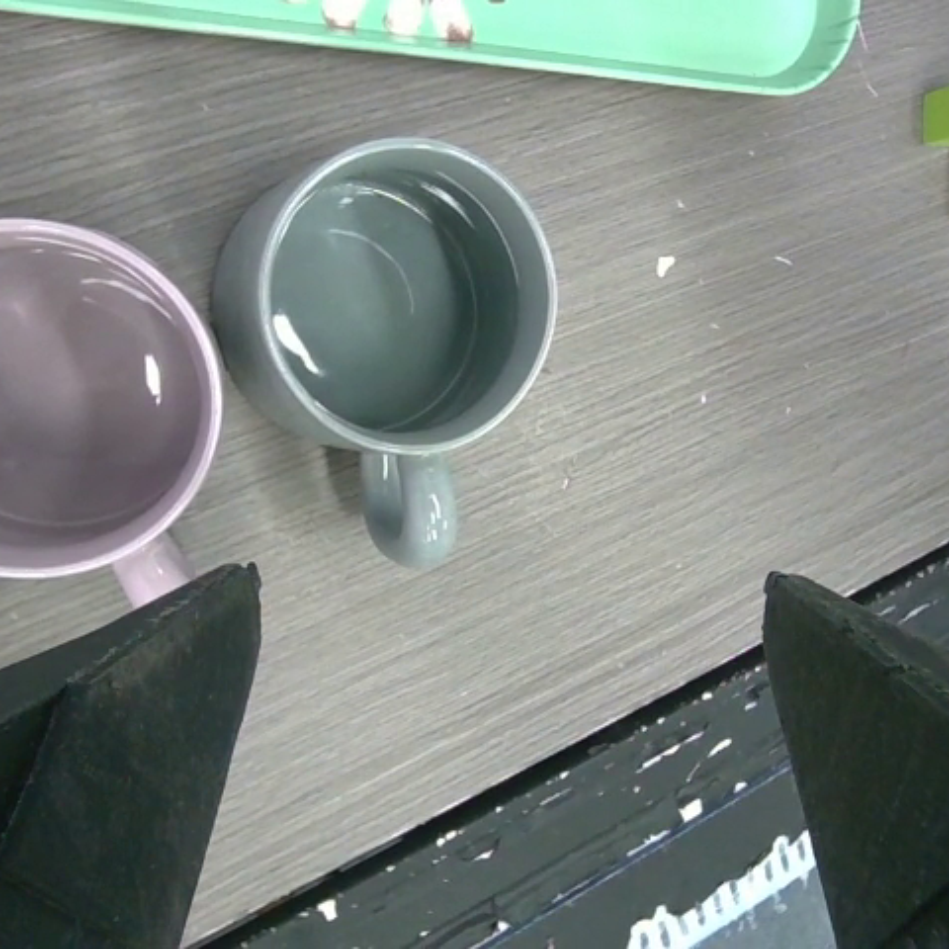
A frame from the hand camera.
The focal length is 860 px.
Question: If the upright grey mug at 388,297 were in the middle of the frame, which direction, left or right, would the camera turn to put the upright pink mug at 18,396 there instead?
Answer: left

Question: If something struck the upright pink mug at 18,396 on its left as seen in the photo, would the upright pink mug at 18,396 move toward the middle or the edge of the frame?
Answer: the middle

